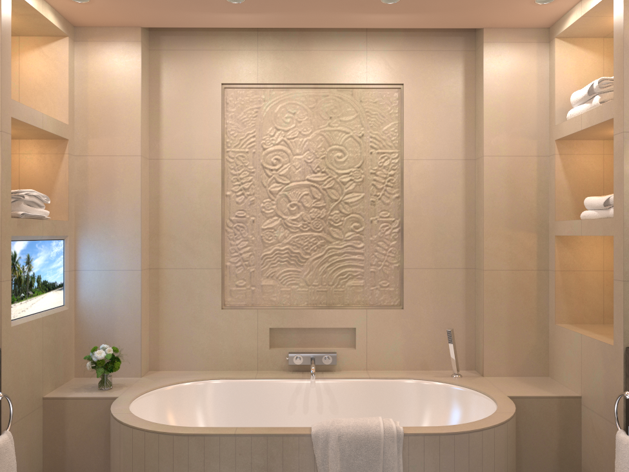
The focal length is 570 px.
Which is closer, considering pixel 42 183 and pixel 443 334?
pixel 42 183

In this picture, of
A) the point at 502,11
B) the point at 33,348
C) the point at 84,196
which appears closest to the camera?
the point at 33,348

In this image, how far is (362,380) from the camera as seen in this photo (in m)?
3.21

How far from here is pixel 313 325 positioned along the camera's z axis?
3.36m

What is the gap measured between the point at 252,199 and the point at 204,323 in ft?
2.56

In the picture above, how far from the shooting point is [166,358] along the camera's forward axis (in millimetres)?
3352

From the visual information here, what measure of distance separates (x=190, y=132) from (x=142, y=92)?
0.34 meters

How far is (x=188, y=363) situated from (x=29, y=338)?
37.0 inches

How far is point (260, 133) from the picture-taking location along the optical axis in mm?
3381

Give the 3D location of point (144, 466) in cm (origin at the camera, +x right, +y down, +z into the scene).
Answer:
(-70, 95, 236)

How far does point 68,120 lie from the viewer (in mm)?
3117

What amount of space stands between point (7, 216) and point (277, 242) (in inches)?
56.6

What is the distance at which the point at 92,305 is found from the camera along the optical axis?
3.20m

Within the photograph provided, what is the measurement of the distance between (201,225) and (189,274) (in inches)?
11.8

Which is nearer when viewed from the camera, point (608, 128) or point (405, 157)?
point (608, 128)

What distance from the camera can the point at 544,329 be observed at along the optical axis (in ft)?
10.6

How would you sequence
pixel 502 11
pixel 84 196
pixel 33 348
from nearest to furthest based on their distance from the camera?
1. pixel 33 348
2. pixel 502 11
3. pixel 84 196

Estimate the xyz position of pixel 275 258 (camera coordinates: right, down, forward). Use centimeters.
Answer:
(-23, 13, 338)

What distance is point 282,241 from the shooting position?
3.39 metres

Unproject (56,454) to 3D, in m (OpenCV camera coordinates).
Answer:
(-1.27, 1.07, 2.82)

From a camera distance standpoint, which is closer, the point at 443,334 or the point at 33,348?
the point at 33,348

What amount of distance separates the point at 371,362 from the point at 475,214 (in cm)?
106

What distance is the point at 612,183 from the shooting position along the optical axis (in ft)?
10.3
